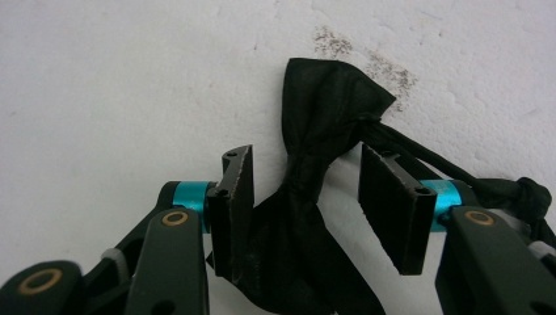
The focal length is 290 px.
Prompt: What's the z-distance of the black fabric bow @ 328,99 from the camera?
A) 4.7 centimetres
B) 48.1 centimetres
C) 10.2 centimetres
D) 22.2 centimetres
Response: C)

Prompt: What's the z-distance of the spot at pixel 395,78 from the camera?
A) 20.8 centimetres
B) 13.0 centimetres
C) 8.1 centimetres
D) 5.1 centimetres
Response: B)

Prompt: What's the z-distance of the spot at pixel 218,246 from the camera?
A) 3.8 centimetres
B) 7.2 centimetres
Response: B)

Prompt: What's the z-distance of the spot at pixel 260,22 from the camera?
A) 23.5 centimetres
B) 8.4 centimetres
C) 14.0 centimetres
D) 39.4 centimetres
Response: C)

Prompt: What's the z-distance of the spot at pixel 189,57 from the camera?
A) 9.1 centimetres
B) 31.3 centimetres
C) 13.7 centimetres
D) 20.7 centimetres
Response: C)

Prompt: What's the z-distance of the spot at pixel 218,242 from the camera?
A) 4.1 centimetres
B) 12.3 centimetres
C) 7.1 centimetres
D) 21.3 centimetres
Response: C)

